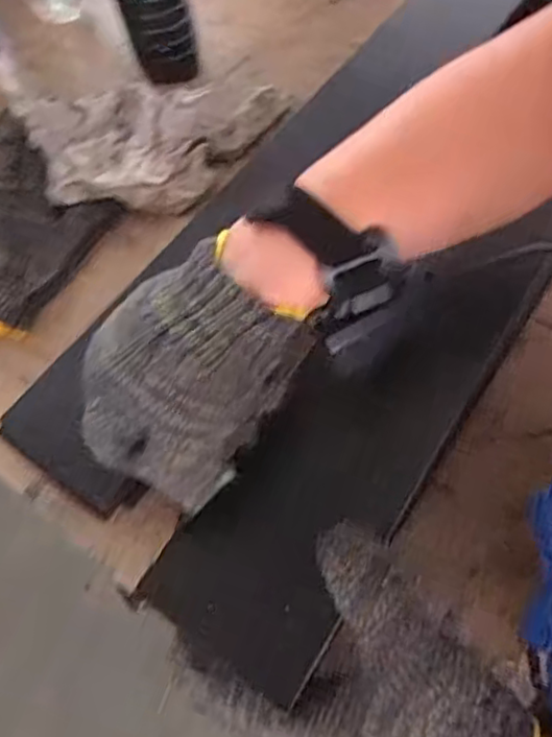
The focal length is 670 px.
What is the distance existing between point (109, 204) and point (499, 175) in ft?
1.13

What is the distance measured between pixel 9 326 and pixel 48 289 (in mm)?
37

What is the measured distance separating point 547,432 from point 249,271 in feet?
0.89

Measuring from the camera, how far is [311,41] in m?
0.61

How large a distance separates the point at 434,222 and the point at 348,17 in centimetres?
44.0

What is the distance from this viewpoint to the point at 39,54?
2.142 feet

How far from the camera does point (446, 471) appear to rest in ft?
1.48

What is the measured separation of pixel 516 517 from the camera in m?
0.44

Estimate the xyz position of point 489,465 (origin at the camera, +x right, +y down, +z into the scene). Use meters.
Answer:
(0.146, 0.059, 0.454)

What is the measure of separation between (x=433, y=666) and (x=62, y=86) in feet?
1.98

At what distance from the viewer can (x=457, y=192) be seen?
30.8 cm

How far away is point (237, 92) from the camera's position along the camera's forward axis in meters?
0.58

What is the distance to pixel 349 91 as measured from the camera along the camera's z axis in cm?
59.9

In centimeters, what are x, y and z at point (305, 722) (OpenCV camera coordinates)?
(1.6, 14.8, 32.5)

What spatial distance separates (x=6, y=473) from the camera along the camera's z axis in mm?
480

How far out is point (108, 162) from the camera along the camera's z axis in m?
0.56

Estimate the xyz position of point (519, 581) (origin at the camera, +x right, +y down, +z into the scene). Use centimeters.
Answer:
(15.2, 12.4, 42.5)
